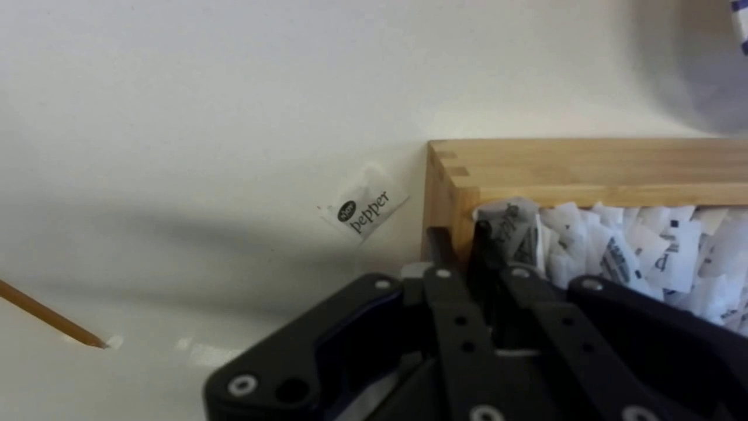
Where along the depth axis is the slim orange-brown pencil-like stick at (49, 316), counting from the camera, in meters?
About 0.227 meters.

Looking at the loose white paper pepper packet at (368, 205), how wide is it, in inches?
Best guess: 1.5 inches.

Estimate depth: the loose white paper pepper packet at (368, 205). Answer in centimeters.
Looks like 21.3 centimeters.

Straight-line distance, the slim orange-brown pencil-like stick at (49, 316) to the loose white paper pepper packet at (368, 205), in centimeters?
Estimated: 17.9 centimeters.

